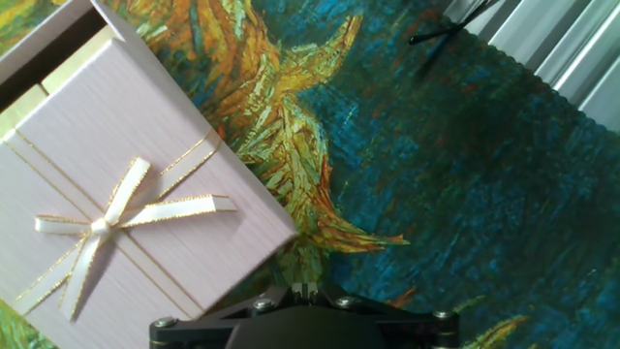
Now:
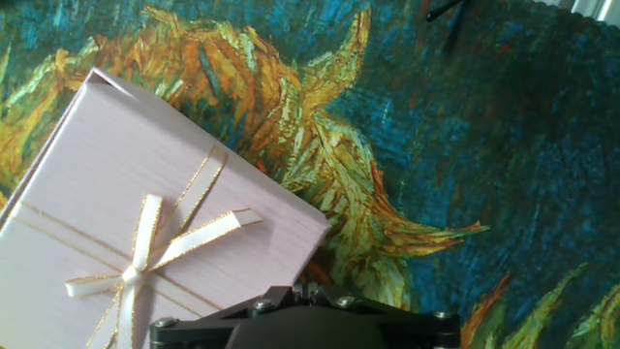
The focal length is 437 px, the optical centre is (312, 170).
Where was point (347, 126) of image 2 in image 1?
[311, 117]
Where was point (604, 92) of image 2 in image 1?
[540, 152]
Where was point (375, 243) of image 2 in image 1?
[306, 231]
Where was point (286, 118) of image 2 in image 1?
[257, 93]
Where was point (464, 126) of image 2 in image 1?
[414, 147]
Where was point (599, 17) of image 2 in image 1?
[554, 87]
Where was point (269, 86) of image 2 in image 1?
[250, 58]
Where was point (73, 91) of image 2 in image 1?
[53, 5]
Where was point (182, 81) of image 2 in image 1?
[166, 28]
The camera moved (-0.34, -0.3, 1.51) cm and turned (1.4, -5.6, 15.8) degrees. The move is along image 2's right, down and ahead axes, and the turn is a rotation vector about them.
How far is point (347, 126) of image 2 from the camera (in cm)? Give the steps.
Match in image 1: (311, 117)
Lens distortion: small
Corrected for the turn = (311, 117) rotated by (-1.4, 5.6, -15.8) degrees = (340, 124)
Disparity in x = 340 - 347 = -7 px, too small to triangulate
Estimated depth ≈ 31.1 cm
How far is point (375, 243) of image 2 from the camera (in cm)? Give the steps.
Match in image 1: (306, 231)
Lens distortion: small
Corrected for the turn = (306, 231) rotated by (-1.4, 5.6, -15.8) degrees = (367, 236)
Disparity in x = 367 - 375 = -8 px, too small to triangulate
Estimated depth ≈ 30.2 cm
